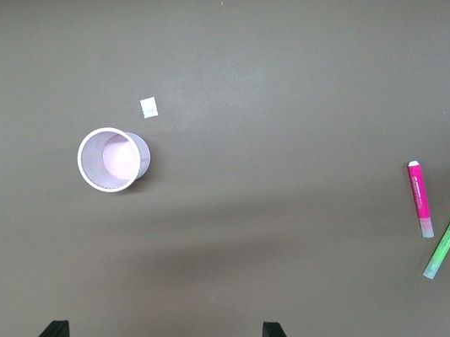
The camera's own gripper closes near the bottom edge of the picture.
Depth estimate for the small white scrap at <149, 111>, please.
Answer: 21.2 inches.
what's the side-to-side gap from the fingers to the small white scrap at <149, 111>
Answer: Left by 2.1 inches.
To line the tool tip up with the small white scrap at <149, 111>, do you move up or down in the image?
Answer: Up.
